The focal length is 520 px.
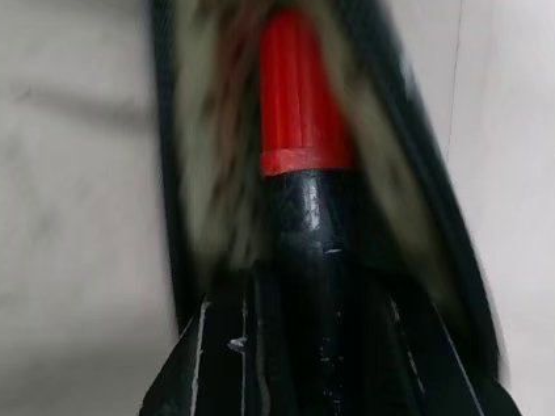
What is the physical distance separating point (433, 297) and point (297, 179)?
30 mm

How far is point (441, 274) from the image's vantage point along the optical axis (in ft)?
0.27

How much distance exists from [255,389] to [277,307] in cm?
1.8

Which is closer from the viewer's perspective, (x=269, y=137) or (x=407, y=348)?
(x=407, y=348)

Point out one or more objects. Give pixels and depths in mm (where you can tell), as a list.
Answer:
- red marker (303, 97): 92 mm
- pale lining walls (207, 112)

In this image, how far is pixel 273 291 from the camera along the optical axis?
0.08 meters

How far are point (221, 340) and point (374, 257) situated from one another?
0.110 feet

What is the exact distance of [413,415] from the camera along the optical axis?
6.1cm

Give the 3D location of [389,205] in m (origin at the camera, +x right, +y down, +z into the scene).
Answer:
(0.019, 0.000, 0.089)

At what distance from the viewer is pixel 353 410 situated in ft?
0.28

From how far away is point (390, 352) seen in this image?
0.07 m

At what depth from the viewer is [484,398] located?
65 millimetres

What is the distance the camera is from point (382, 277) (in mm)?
85

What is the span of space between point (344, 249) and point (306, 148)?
0.02 metres

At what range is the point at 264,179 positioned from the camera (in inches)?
3.87

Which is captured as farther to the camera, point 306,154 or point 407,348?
point 306,154

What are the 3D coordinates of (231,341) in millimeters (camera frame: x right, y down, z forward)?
(-6, 18, 69)
